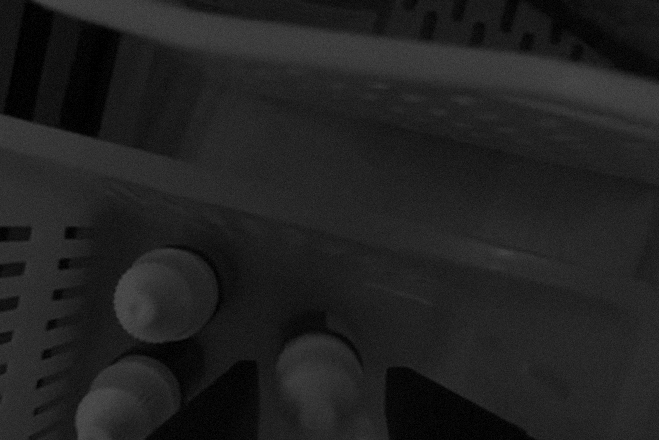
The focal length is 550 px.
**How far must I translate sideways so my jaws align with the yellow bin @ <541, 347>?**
Right: 3.8 centimeters.

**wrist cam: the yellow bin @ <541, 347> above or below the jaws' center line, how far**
Up: 1.2 centimeters.

